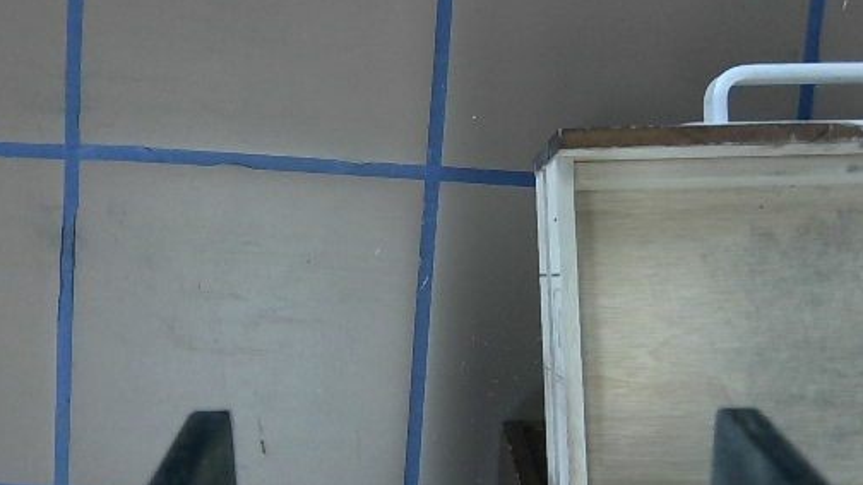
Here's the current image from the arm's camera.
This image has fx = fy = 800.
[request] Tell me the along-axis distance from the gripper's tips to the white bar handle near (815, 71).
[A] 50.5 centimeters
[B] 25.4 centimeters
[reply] [B] 25.4 centimeters
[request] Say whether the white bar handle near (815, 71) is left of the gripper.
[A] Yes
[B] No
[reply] [B] No
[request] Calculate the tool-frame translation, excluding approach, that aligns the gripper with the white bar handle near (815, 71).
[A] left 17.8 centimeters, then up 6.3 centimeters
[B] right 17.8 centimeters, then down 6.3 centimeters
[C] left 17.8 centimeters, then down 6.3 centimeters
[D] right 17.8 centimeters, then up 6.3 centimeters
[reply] [D] right 17.8 centimeters, then up 6.3 centimeters
